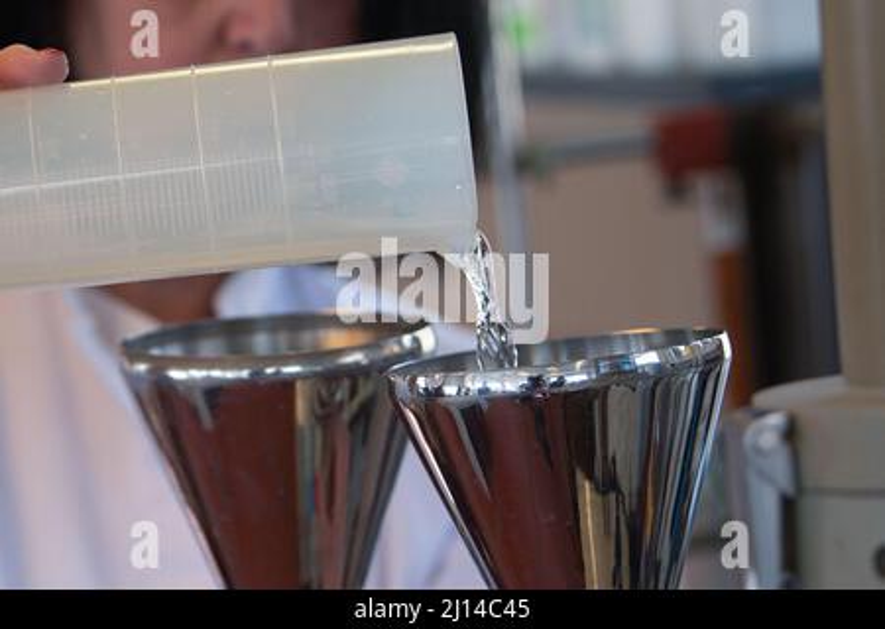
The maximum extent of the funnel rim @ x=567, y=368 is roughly 10.4 cm.
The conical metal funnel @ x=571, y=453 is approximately 9.1 cm in width.
